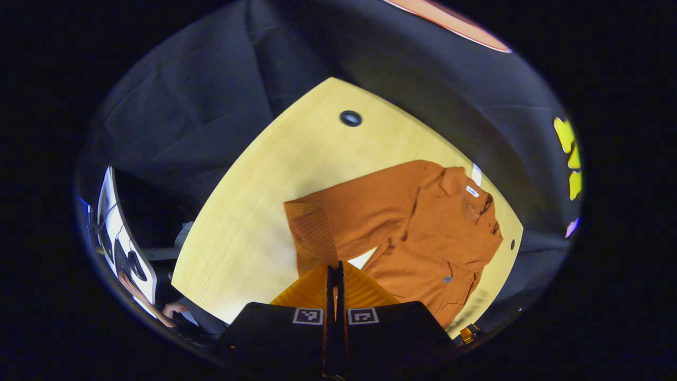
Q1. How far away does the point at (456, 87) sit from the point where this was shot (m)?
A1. 0.182 m

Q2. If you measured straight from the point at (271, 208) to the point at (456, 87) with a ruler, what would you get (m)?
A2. 0.419 m

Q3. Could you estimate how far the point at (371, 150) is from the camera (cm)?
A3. 33.9 cm

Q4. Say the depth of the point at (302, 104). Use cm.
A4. 34.5 cm

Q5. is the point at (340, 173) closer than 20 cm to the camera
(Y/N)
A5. N

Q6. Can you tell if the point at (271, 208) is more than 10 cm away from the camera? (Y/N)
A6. Y

